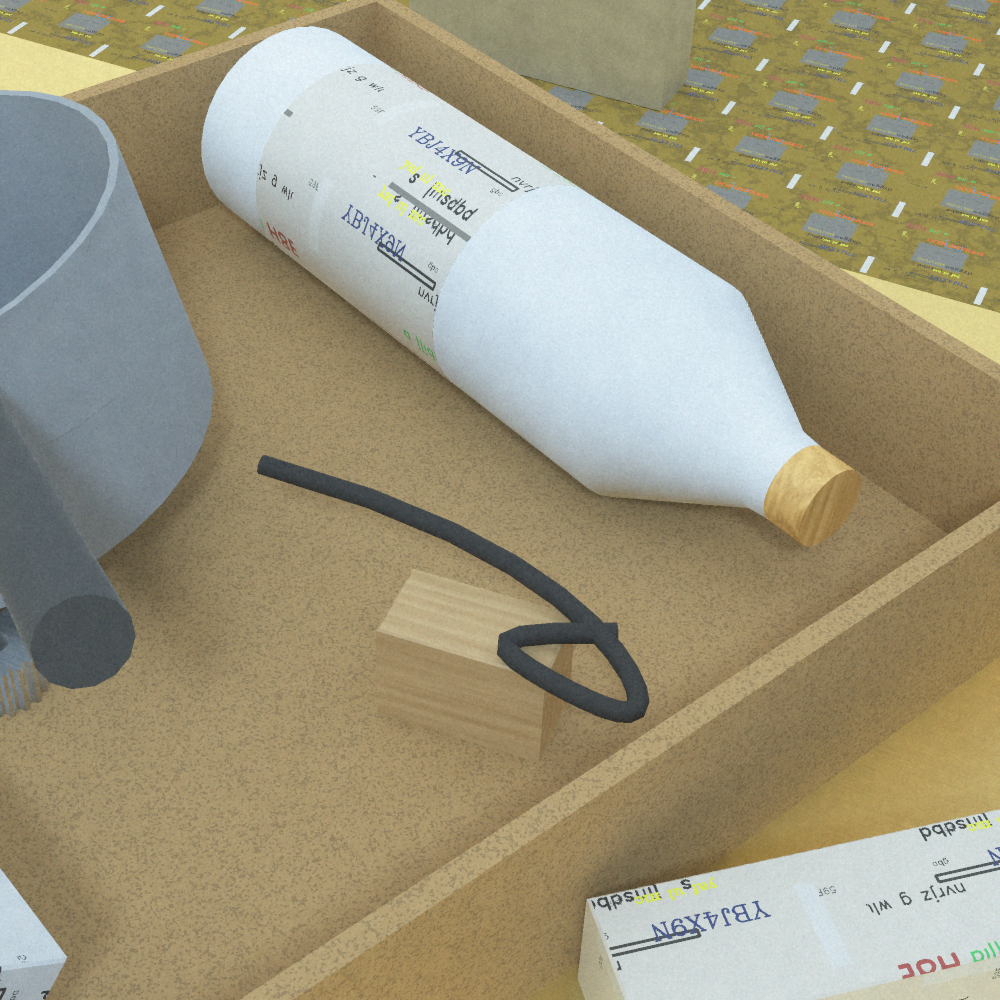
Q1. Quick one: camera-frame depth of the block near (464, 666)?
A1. 53.5 cm

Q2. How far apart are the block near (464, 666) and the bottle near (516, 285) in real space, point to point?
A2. 15.0 cm

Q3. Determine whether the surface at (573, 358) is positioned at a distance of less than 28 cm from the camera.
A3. no

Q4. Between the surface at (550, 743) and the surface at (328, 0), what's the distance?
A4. 260.3 cm

